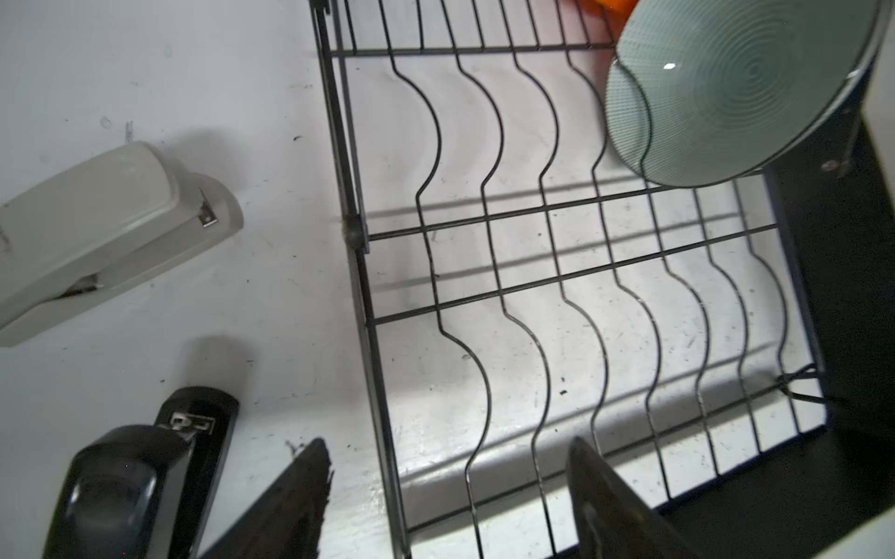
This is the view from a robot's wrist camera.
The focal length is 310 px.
Figure out whether the green patterned bowl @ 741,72 lies left or right of the hand.
right
How much reach is still needed along the approach axis to get level with the green patterned bowl? (in cm) Digits only.
14.4
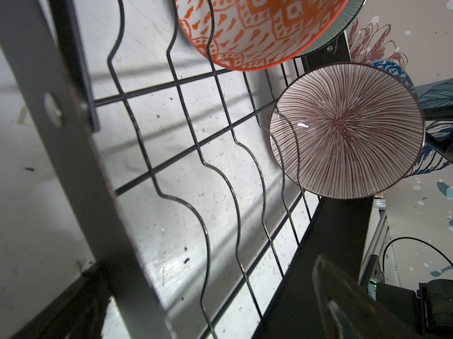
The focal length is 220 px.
How much reach is still needed along the approach axis to get level with the dish rack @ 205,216? (in cm) Digits only.
5.5
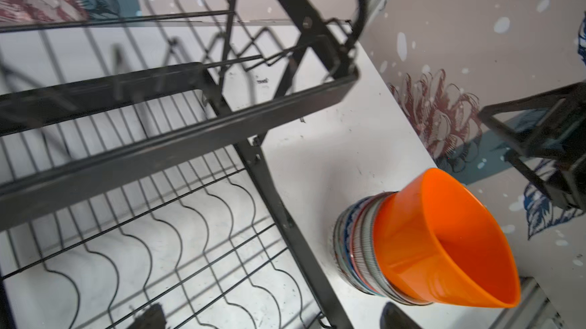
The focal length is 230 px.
How much reach is still needed along the approach axis to get level with the dish rack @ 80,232? (in cm) Digits only.
14.2
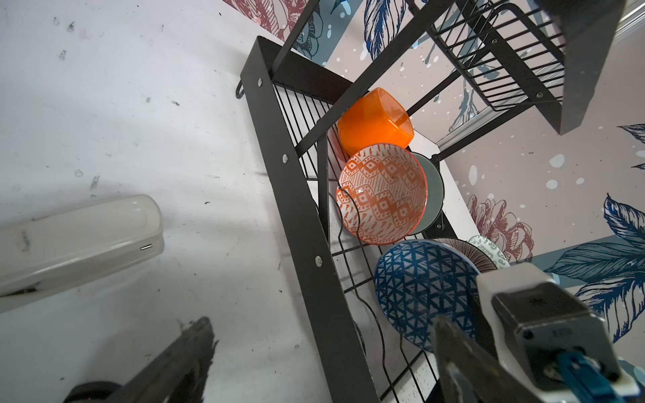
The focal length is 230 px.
How much reach is still needed along the approach axis to get level with the orange bowl @ 375,122? (in cm) Digits only.
27.4
